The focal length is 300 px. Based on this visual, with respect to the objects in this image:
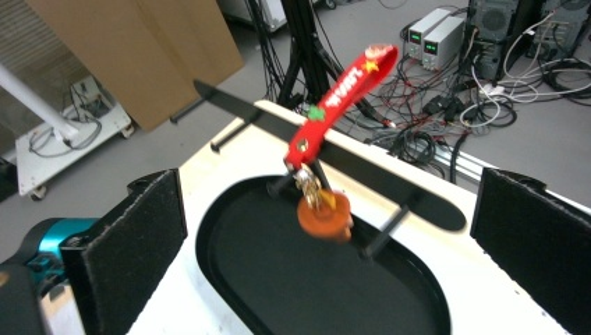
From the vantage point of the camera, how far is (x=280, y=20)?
2.001 metres

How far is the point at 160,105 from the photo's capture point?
171.7 cm

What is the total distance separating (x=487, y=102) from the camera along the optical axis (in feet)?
3.904

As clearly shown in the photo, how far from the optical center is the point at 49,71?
186.7cm

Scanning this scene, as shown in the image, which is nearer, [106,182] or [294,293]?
[294,293]

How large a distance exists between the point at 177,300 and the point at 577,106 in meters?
1.422

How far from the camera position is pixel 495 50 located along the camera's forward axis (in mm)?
1151

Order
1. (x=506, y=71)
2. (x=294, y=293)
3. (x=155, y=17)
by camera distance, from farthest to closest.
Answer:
1. (x=155, y=17)
2. (x=506, y=71)
3. (x=294, y=293)

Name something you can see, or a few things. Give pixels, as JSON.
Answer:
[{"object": "red strap keychain", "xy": [332, 105]}]

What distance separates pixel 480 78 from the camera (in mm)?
1273

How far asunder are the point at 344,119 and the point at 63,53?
1802 millimetres

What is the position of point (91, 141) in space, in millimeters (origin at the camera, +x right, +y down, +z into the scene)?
(-1138, -141, 1680)

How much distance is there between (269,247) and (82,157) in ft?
6.071

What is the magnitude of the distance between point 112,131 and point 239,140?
1511mm

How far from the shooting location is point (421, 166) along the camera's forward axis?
3.651ft

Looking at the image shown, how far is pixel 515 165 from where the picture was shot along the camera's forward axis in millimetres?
1025

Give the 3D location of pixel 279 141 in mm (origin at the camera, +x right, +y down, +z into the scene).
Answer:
(-24, -39, 474)

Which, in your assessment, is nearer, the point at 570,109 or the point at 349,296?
the point at 349,296
